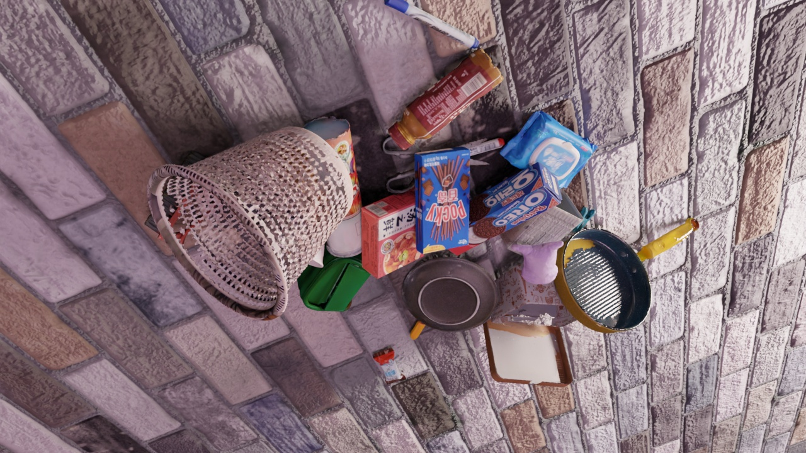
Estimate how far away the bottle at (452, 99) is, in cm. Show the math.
Endpoints: (395, 142), (492, 62)
Actual size ≈ 18.0 cm
Apparent size = √((492 − 395)² + (142 − 62)²) = 126 px
Focal length ≈ 580 px
Distance from the camera = focal length × actual size / apparent size = 580 × 18.0 / 126 = 82.9 cm
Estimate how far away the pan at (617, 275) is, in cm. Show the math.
Endpoints: (562, 303), (698, 222)
Actual size ≈ 29.6 cm
Apparent size = √((698 − 562)² + (303 − 222)²) = 158 px
Distance from the camera = focal length × actual size / apparent size = 580 × 29.6 / 158 = 108.7 cm
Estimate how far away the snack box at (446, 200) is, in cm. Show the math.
Endpoints: (442, 149), (442, 250)
Actual size ≈ 15.6 cm
Apparent size = 250 − 149 = 101 px
Distance from the camera = focal length × actual size / apparent size = 580 × 15.6 / 101 = 89.6 cm
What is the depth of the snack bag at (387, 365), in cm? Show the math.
Endpoints: (381, 349), (395, 382)
Actual size ≈ 7.5 cm
Apparent size = √((395 − 381)² + (382 − 349)²) = 36 px
Distance from the camera = focal length × actual size / apparent size = 580 × 7.5 / 36 = 120.8 cm
